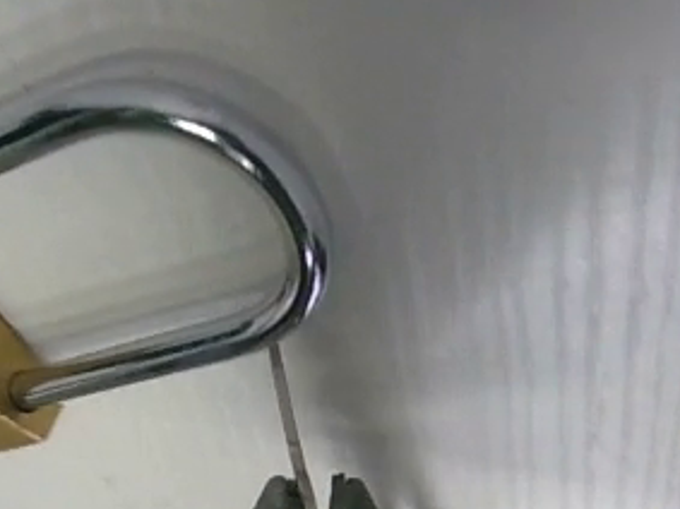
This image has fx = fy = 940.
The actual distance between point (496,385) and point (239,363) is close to 4.2 centimeters.
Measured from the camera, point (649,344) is 13.2 centimeters away.
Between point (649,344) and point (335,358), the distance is 4.8 centimeters.
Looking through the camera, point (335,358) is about 14.9 centimeters away.
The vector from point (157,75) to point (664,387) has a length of 8.3 centimeters.
